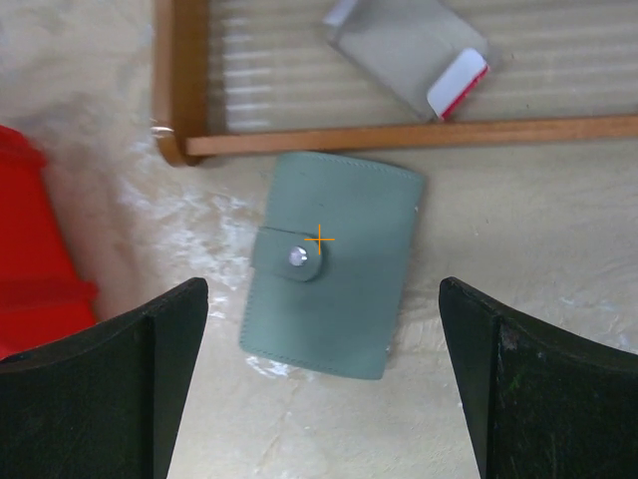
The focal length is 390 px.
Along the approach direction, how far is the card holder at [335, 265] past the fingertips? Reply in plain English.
Roughly 3.3cm ahead of the tips.
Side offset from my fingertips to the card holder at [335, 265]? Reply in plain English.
0.6cm right to line up with the card holder at [335, 265].
